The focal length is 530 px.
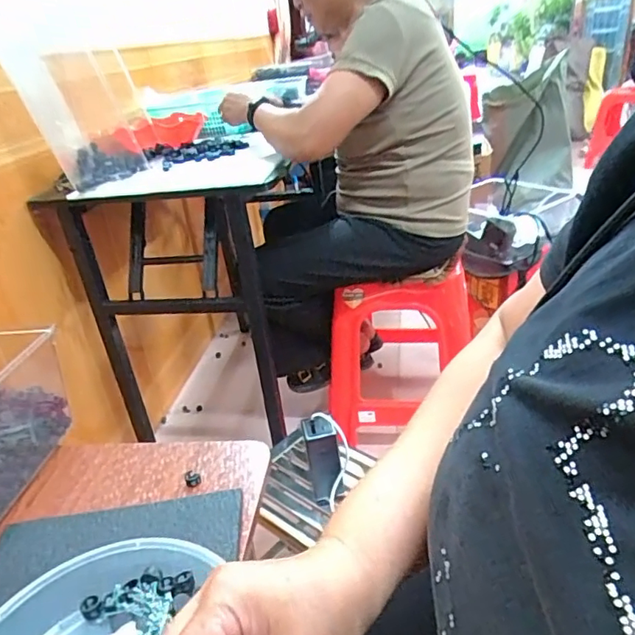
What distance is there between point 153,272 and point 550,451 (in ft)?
3.536

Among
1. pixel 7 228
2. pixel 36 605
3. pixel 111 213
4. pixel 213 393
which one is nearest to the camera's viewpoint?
pixel 36 605

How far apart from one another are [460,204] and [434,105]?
0.762 ft

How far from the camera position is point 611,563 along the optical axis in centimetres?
15.4

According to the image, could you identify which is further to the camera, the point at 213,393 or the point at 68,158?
the point at 213,393

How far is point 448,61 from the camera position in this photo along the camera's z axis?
1.258 meters

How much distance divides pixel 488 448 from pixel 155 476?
49.4 centimetres

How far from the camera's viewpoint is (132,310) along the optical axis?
1.193m

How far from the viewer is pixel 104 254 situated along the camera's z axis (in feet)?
4.701

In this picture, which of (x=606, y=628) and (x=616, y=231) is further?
(x=616, y=231)

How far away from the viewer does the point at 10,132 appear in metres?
1.168

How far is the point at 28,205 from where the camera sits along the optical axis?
119.1 cm

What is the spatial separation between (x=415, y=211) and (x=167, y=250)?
96.6cm

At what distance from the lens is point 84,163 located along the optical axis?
1.222m

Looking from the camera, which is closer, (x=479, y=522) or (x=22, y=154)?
(x=479, y=522)

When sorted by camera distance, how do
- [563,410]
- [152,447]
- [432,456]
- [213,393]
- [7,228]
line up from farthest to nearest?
[213,393], [7,228], [152,447], [432,456], [563,410]

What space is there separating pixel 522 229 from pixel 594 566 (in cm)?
165.7

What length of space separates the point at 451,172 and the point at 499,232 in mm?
599

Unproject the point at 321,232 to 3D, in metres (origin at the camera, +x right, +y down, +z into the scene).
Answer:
(0.009, -0.196, 1.229)

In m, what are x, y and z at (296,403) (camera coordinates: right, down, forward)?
(-0.058, 0.237, 1.469)

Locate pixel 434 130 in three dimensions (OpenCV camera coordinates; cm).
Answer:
(26.6, -42.6, 121.1)

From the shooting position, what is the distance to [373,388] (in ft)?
5.584

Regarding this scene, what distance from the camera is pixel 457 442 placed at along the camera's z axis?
0.256 m
